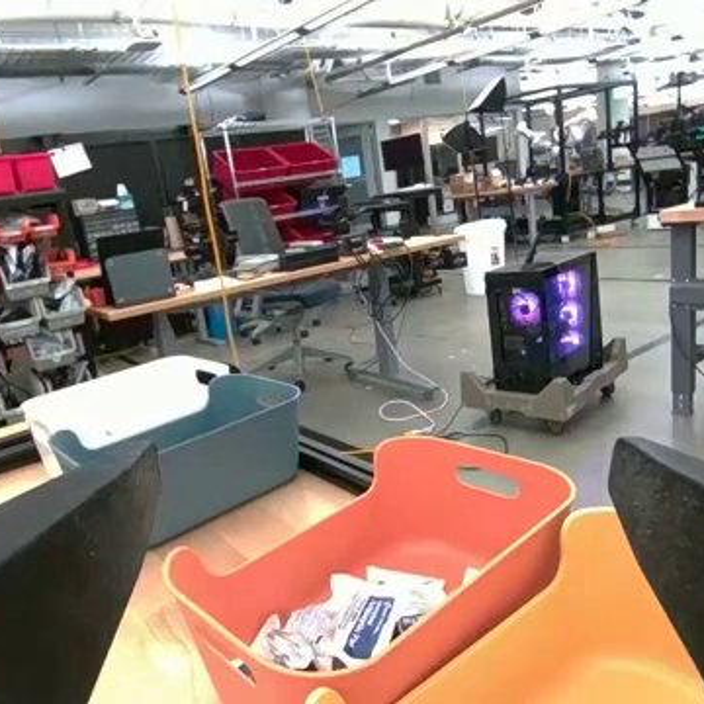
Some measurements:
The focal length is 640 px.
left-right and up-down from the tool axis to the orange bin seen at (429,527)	64mm to the right, 211mm down
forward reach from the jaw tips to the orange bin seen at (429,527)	274mm
